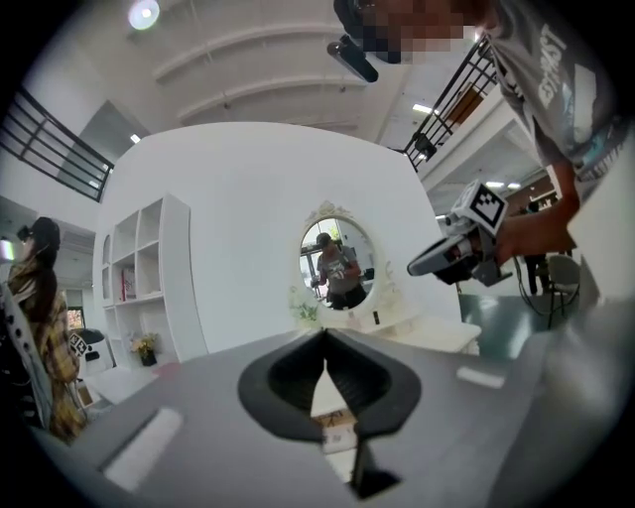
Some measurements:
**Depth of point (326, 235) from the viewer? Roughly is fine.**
around 898 millimeters

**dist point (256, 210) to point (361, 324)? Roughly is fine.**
around 932 millimeters

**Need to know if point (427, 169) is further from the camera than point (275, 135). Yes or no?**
yes

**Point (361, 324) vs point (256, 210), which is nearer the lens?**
point (361, 324)

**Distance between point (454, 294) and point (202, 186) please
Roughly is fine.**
around 2137 millimeters

